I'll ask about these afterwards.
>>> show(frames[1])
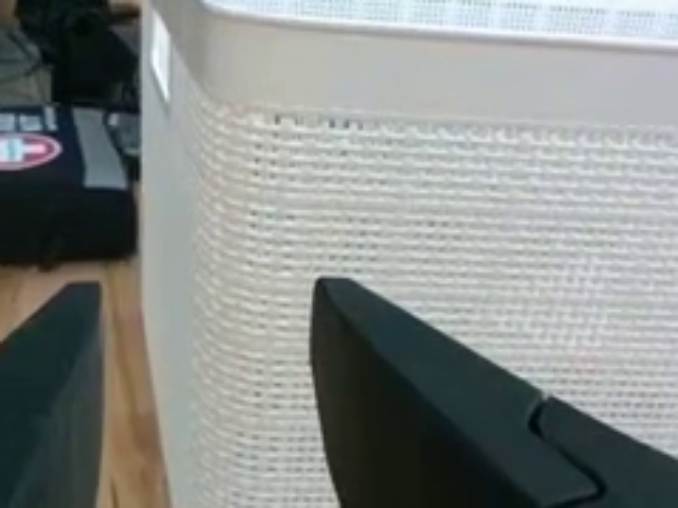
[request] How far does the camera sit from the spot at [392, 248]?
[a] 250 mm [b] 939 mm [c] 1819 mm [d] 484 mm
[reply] a
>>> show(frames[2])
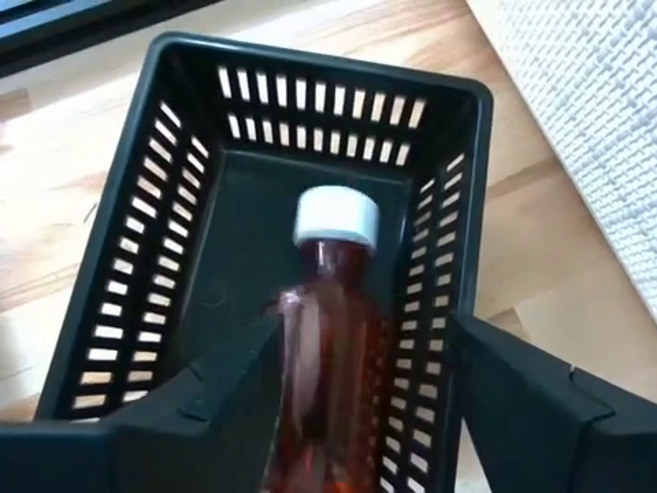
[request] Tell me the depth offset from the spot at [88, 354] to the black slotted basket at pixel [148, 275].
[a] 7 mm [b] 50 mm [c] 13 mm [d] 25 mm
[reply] d
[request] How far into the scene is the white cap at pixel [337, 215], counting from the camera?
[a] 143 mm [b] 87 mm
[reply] a
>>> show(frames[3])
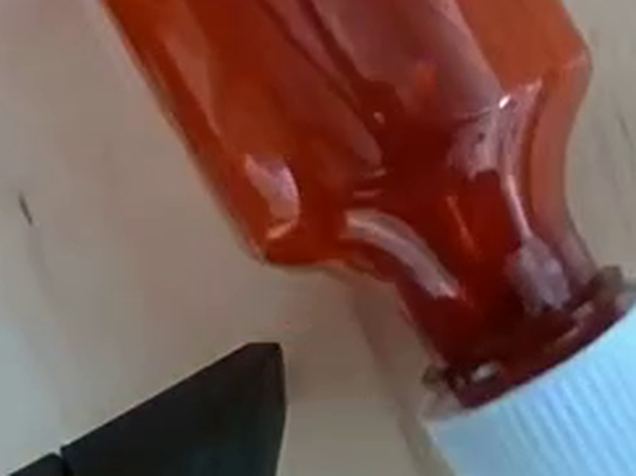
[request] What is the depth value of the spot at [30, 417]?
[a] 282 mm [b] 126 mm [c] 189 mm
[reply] b
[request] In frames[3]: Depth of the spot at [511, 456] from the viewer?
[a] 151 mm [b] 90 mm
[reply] b
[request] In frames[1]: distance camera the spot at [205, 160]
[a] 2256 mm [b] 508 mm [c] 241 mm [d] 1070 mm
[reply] c
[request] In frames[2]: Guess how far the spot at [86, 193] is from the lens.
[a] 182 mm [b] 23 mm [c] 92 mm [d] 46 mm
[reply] a
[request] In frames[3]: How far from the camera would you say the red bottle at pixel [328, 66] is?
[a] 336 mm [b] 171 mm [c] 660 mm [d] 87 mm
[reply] d
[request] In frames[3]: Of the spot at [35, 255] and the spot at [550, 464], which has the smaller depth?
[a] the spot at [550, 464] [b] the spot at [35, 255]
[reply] a
